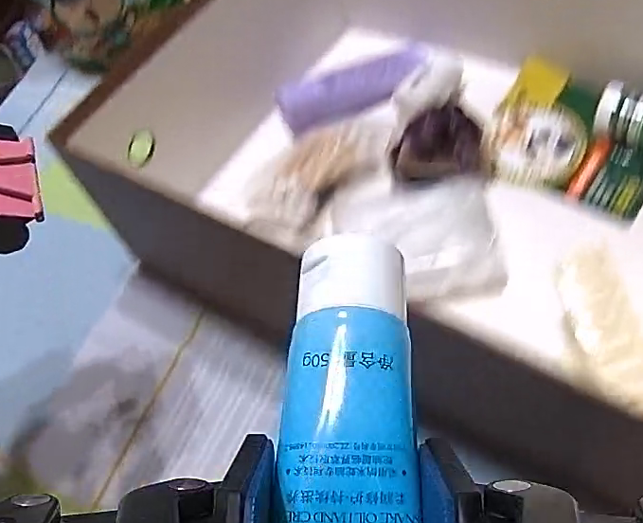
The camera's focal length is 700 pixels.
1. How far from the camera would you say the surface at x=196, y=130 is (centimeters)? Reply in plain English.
The distance from the camera to the surface at x=196, y=130 is 44 centimeters.
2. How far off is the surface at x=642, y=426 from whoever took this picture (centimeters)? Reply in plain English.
The surface at x=642, y=426 is at a depth of 20 centimeters.
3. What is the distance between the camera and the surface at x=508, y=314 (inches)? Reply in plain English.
The camera is separated from the surface at x=508, y=314 by 14 inches.
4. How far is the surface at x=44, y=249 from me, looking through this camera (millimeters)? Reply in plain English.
The surface at x=44, y=249 appears at a camera distance of 484 millimeters.
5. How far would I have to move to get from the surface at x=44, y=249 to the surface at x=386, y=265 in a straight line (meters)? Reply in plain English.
Between the surface at x=44, y=249 and the surface at x=386, y=265, the distance is 0.39 meters.
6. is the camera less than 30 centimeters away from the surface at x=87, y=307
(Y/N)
N
